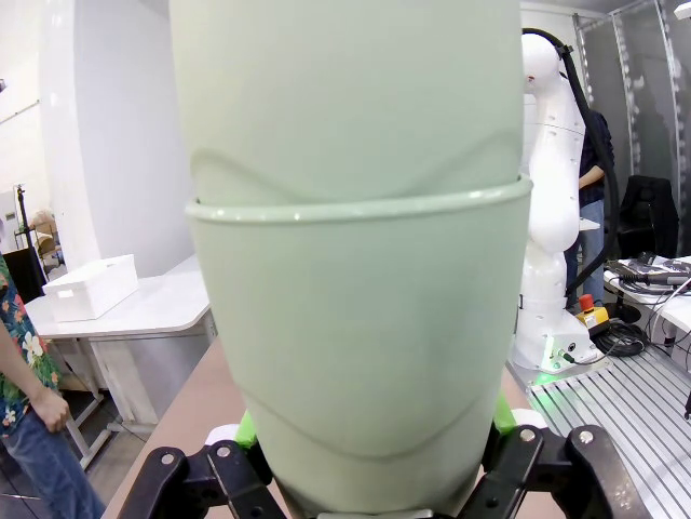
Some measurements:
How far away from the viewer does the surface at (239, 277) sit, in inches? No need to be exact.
3 inches
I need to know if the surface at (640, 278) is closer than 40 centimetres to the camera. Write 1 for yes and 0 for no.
0
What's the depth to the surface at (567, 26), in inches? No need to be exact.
117 inches
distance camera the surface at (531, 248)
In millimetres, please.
771 millimetres
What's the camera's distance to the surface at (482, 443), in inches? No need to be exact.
4 inches
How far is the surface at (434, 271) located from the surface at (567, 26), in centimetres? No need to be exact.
439 centimetres
